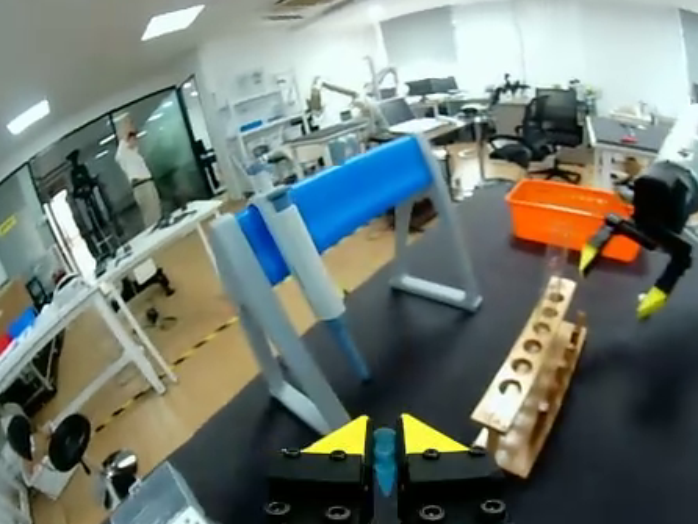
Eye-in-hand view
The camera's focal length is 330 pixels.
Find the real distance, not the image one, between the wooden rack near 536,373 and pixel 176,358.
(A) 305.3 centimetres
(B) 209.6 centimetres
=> B
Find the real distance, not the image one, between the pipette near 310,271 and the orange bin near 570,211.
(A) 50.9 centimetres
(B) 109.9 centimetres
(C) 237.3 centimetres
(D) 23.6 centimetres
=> A
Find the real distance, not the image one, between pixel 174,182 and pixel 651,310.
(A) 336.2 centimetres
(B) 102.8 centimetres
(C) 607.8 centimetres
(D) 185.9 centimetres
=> C
